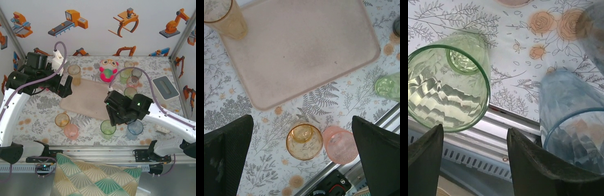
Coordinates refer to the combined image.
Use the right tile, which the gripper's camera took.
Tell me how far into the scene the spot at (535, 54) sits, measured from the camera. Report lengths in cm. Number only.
31.0
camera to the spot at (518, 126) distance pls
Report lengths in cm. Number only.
36.3
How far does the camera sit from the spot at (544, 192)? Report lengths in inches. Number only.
2.7
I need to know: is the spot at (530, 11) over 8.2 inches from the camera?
Yes.
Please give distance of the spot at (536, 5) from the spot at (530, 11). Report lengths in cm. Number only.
1.0
